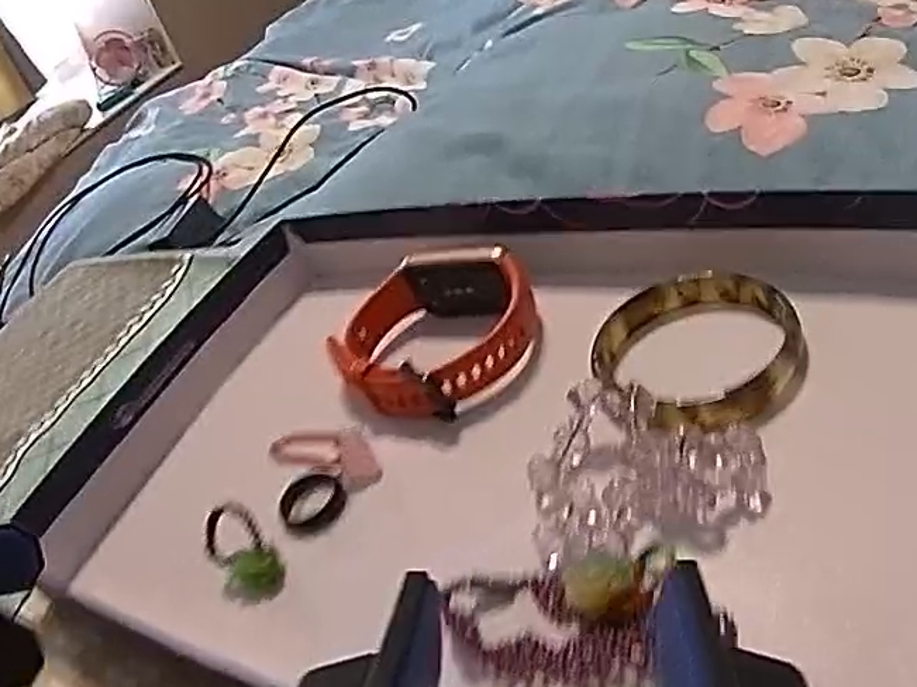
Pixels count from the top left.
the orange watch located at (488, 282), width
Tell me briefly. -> 6.7 cm
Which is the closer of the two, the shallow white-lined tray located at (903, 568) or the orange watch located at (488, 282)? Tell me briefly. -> The shallow white-lined tray is the nearer one.
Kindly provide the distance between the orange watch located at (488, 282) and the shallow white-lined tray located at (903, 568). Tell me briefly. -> Close to 16.7 cm.
